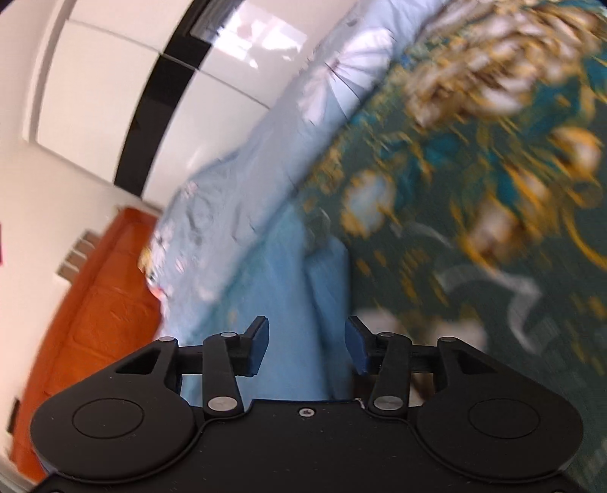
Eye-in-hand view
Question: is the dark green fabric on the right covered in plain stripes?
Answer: no, it has a floral pattern rather than plain stripes.

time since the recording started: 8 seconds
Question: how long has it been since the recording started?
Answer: it's been 8 seconds since the recording started.

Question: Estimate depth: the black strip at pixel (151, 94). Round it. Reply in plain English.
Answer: Approximately 54 inches.

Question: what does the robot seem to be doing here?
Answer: maybe handling or folding blue cloth

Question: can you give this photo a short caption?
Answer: gripper over patterned bedding, tilted view

